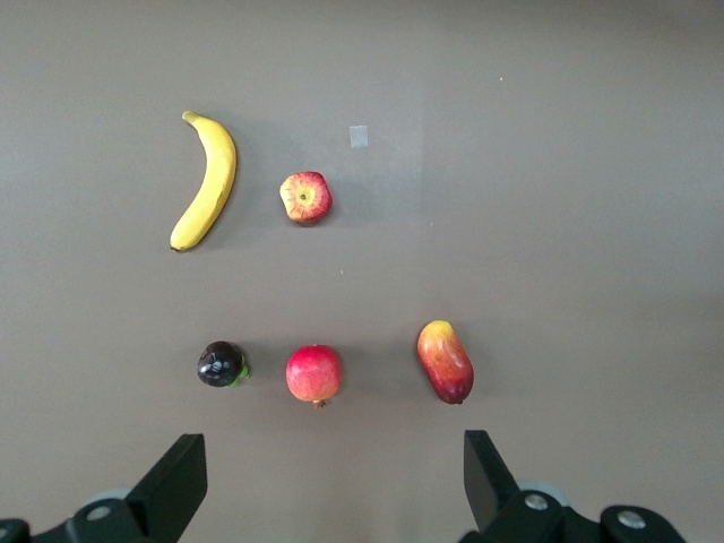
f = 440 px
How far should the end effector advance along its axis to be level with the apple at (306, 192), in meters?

The forward offset of the apple at (306, 192) from the gripper's fingertips along the approach axis is 0.415 m.

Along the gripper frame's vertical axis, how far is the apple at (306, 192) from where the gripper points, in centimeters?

For the arm to point straight at the apple at (306, 192), its up/down shift in the end effector's frame is 13.4 cm up.

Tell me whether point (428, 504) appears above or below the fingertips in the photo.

In the photo, point (428, 504) is below the fingertips.

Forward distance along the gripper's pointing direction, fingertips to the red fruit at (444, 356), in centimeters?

The red fruit at (444, 356) lies ahead of the gripper tips, along the gripper axis, by 42.0 cm.

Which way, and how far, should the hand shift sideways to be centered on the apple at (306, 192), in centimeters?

Seen from the wrist camera, the apple at (306, 192) is offset from the fingertips by 6.7 cm left.

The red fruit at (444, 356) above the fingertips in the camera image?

Yes.

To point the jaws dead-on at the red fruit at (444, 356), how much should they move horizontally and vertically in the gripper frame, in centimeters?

The alignment correction needed for the red fruit at (444, 356) in gripper coordinates is 11.5 cm right and 8.3 cm down.

